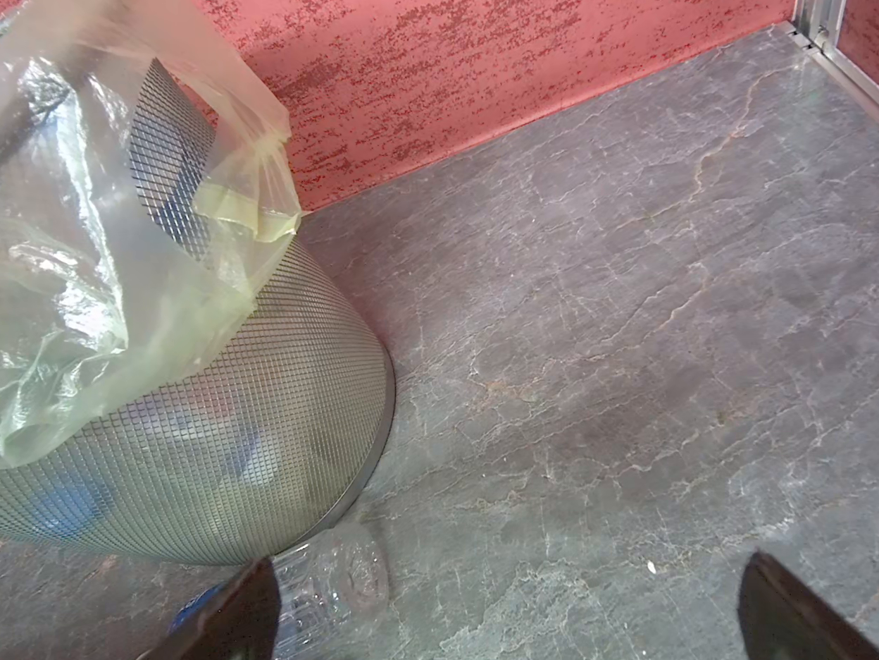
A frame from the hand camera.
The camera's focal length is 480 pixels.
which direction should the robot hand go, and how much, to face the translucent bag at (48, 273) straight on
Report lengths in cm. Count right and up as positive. -14.6, 2.9
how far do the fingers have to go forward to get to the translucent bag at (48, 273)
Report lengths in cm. 8.3
